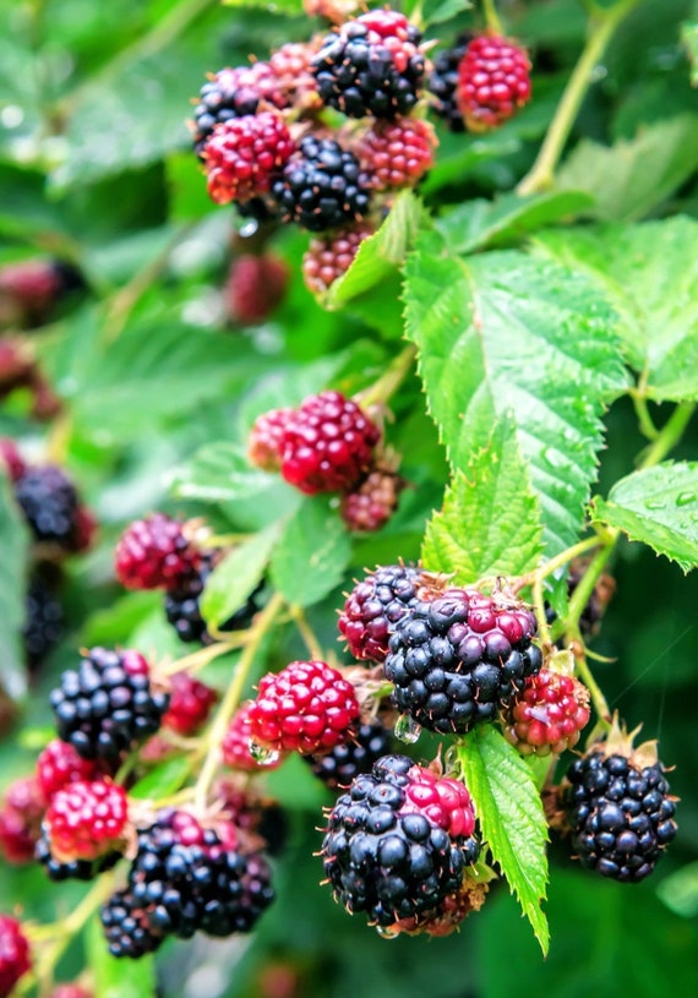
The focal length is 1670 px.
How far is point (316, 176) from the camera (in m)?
0.288
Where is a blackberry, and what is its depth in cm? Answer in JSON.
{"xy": [398, 841], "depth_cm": 23.2}
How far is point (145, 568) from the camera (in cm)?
32.3
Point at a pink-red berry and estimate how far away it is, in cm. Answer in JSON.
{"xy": [303, 708], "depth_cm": 25.6}
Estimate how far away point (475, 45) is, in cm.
32.4
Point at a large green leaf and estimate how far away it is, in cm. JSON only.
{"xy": [516, 365], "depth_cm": 28.8}
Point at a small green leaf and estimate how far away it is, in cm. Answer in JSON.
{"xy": [510, 818], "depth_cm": 24.0}
